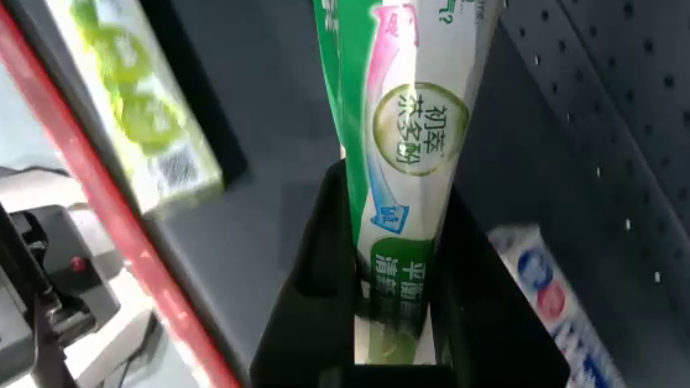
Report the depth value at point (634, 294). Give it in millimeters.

~322 millimeters

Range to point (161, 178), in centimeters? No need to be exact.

~19 centimeters

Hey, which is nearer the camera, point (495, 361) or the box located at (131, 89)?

point (495, 361)

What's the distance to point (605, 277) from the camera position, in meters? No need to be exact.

~0.32 meters

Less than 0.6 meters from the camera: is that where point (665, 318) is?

yes

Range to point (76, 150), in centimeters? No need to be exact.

~24 centimeters

